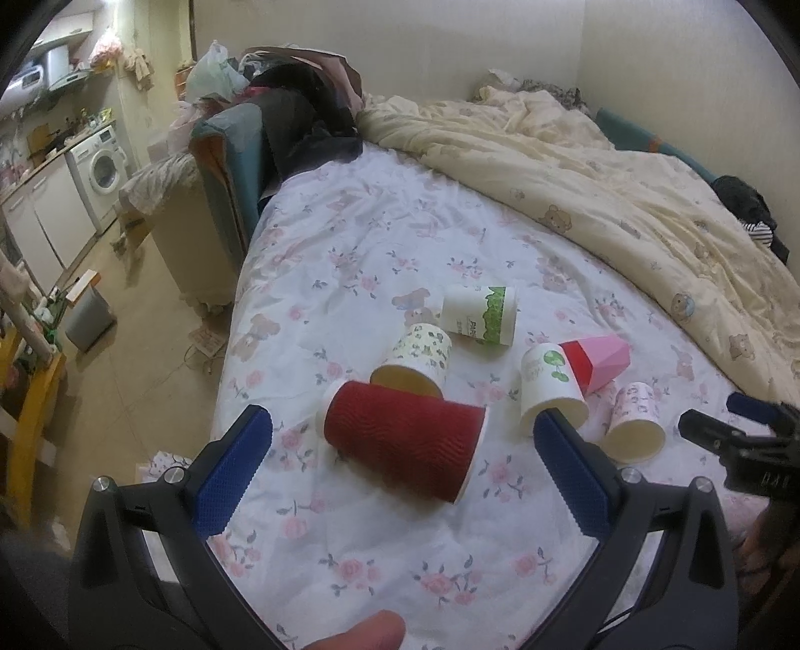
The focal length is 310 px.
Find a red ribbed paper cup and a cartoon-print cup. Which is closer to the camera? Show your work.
Red ribbed paper cup: pixel (418, 441), depth ≈ 20.8 cm
Cartoon-print cup: pixel (479, 312), depth ≈ 32.4 cm
Comparison: 20.8 < 32.4
Answer: red ribbed paper cup
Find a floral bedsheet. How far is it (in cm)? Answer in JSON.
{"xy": [356, 249], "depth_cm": 45.6}
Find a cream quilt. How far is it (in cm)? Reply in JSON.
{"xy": [640, 211], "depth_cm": 52.0}
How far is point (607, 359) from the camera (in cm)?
28.5
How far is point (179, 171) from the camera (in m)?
0.524
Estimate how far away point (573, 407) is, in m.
0.245
